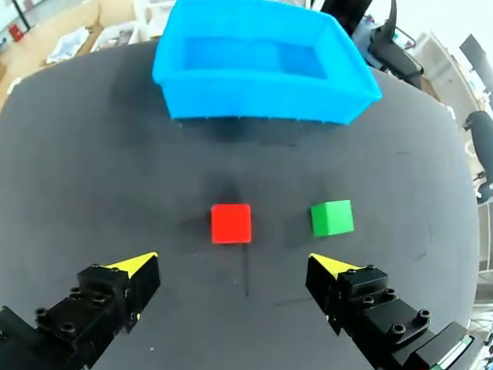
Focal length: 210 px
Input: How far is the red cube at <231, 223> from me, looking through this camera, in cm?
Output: 15.6 centimetres
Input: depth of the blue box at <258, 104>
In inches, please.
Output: 7.6 inches
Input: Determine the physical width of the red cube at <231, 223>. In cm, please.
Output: 3.1 centimetres
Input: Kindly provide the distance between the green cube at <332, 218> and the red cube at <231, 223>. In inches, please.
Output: 3.6 inches
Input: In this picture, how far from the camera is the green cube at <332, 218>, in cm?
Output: 16.6 centimetres
